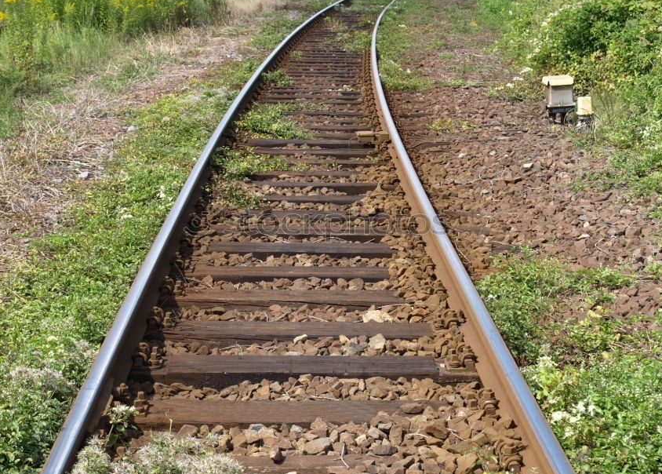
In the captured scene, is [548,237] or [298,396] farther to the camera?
[548,237]

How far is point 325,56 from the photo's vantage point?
41.1 ft

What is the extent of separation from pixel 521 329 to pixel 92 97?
6.83 metres

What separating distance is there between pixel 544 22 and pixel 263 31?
6.84 m

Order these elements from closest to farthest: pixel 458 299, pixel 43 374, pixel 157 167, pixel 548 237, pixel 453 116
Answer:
1. pixel 43 374
2. pixel 458 299
3. pixel 548 237
4. pixel 157 167
5. pixel 453 116

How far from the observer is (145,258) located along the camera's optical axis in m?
4.51

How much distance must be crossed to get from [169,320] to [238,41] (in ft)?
35.5

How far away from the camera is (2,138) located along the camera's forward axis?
24.1 feet

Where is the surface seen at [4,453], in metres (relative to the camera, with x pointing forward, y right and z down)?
(2.96, -1.30, 0.86)

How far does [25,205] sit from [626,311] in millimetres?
4373

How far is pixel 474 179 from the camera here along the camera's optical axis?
6.66 metres

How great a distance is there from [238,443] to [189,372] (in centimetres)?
59

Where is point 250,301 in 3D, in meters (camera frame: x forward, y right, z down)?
(4.38, -0.47, 0.38)

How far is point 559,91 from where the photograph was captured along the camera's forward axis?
25.8 feet

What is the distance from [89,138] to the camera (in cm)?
750

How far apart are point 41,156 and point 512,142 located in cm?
457

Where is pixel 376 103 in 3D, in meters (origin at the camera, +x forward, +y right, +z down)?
(8.90, 0.54, -1.59)

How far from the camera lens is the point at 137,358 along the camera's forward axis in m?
3.72

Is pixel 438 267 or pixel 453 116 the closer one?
pixel 438 267

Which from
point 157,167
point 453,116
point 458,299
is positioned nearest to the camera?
point 458,299

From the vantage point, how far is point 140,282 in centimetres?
415

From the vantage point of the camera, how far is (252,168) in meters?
6.59

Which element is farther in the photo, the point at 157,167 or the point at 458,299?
the point at 157,167
